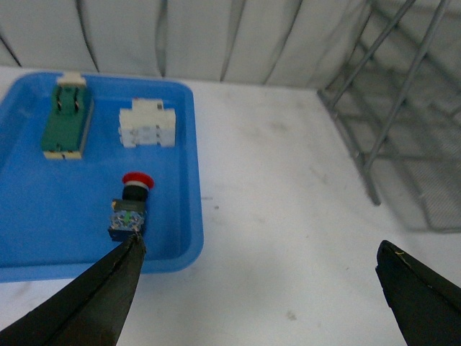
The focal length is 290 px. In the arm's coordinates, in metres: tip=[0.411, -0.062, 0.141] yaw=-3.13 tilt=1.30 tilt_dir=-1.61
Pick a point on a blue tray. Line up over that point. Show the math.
Blue tray: pixel (48, 249)
Going straight down, the gripper lands: below the picture
Gap right in the picture ≈ -0.166 m
Gap up in the picture ≈ 0.101 m
Picture right, in the arm's axes = (cos(yaw), sin(yaw)) = (cos(-3.13), sin(-3.13)) = (-1.000, -0.012)
Picture up, in the arm's axes = (-sin(yaw), cos(yaw)) = (0.012, -1.000)
Move = gap right · picture right + gap up · picture up = -0.166 · (-1.000, -0.012) + 0.101 · (0.012, -1.000) = (0.167, -0.099) m
Goal = tip + move = (0.411, -0.062) + (0.167, -0.099) = (0.578, -0.161) m
Distance to move = √(0.167² + (-0.099)²) = 0.194 m
Already lined up (within 0.02 m)? 0.194 ≥ 0.02, so no
